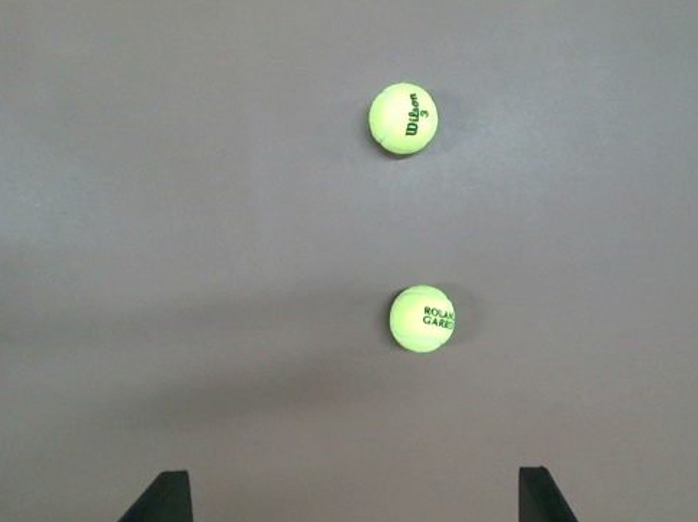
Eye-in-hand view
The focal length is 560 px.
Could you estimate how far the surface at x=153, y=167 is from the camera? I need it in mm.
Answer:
609mm.
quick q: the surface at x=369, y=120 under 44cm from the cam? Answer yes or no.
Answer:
No.
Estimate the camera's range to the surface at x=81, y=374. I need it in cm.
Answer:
63.8cm.
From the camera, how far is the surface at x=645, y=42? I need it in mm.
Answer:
564mm.
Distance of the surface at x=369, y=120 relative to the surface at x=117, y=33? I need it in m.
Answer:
0.277m.
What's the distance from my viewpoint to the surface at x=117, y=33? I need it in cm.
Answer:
59.6cm.
